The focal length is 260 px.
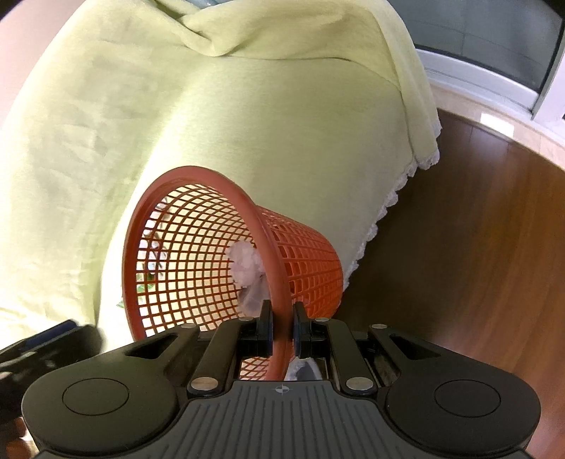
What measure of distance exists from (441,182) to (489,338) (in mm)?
485

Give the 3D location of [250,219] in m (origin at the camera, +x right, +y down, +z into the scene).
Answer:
(-0.015, -0.012, 0.121)

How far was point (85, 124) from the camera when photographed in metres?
0.43

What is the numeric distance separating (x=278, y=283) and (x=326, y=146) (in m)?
0.38

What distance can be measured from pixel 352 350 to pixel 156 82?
2.347ft

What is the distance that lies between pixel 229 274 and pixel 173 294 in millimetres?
57

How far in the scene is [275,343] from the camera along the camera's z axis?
11.3 centimetres

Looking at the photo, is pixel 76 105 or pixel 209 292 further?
pixel 76 105

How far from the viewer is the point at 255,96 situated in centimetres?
47.7

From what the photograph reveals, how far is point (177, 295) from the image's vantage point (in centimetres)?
22.4

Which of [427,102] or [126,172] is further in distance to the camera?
[126,172]

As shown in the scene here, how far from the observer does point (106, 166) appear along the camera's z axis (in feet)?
1.79

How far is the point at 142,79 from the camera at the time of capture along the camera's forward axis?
1.576ft

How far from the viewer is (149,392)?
4.9cm

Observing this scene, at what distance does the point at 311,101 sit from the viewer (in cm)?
41.9

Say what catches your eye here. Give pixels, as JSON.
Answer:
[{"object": "basket", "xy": [198, 184]}, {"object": "lace hem", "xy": [392, 198]}]

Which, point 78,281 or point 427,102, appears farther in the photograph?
point 78,281

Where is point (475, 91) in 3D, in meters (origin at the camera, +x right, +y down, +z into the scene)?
(0.675, -0.536, 0.615)
